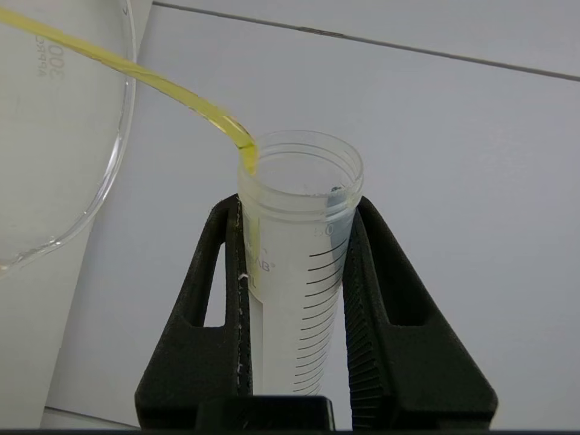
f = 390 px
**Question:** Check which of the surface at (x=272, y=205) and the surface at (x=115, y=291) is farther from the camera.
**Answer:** The surface at (x=115, y=291).

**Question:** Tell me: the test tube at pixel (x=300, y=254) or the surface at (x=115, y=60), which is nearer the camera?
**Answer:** The test tube at pixel (x=300, y=254).

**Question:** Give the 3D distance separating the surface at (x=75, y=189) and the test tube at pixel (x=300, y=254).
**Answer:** 0.231 m.

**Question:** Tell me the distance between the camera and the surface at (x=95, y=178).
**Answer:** 0.333 m.

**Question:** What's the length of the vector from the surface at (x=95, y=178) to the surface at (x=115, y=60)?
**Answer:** 0.100 m.

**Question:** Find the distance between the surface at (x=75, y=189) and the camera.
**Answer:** 0.300 m.

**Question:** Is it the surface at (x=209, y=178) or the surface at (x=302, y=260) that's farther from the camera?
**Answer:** The surface at (x=209, y=178).

